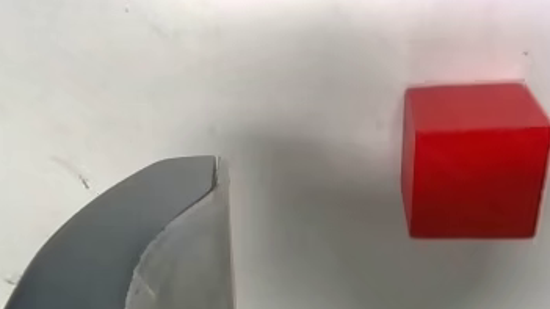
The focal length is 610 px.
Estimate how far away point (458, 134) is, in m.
0.186
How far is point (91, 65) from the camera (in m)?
0.237
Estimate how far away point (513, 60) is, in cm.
20.9
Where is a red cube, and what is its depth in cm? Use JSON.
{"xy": [477, 145], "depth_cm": 18.7}
